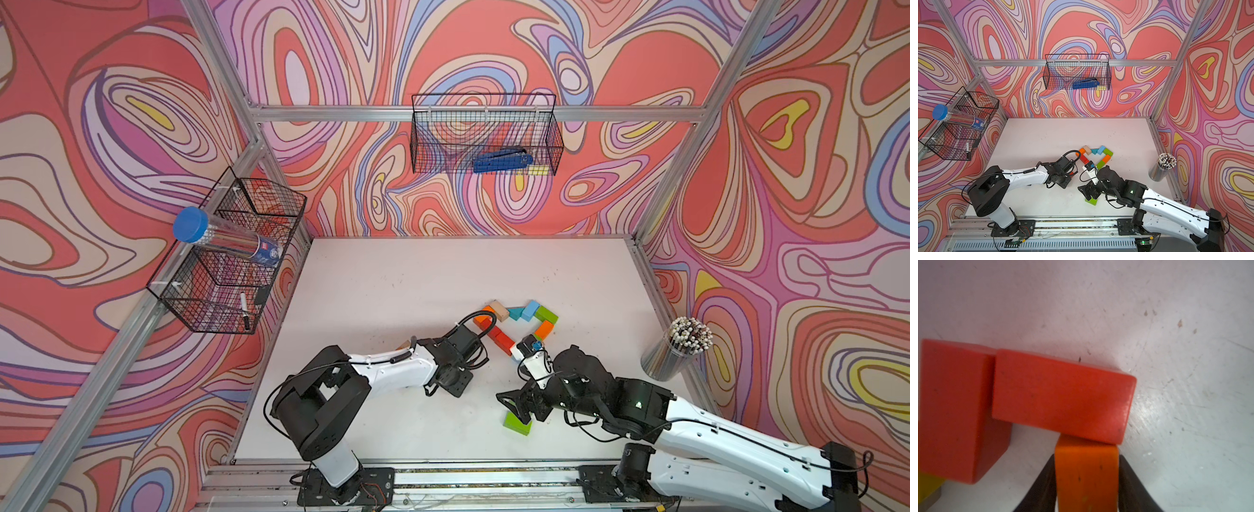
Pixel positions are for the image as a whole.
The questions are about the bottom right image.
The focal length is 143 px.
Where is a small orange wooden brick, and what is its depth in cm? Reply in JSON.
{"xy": [1087, 477], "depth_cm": 6.5}
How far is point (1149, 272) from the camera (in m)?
0.075
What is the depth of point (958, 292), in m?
0.081
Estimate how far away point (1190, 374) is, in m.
0.083
